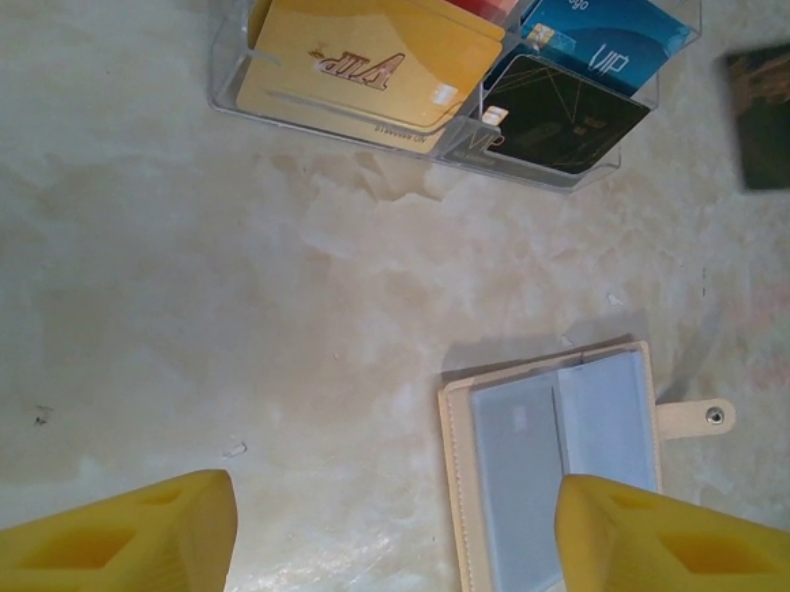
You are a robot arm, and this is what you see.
Operator: I need to know which of the black card near (572, 119) and the gold card near (373, 55) is closer to the gripper fingertips.
Robot: The gold card
Operator: In the picture from the camera on the wrist, what's the up/down difference between the blurred dark card near (782, 117) and the gripper's direction line? Roughly is fine.
Robot: Up: 2 inches
Operator: What is the two-direction offset between the gripper axis and the blue card near (604, 41)? Roughly is fine.
Robot: Right: 3 inches; up: 3 inches
Operator: Would the hand remain short of the card holder near (544, 483) following a 10 inches forward move along its axis? Answer yes or no.
Robot: No
Operator: Hey, is the hand aimed at the card holder near (544, 483) to within about 2 inches? Answer yes or no.
Robot: No
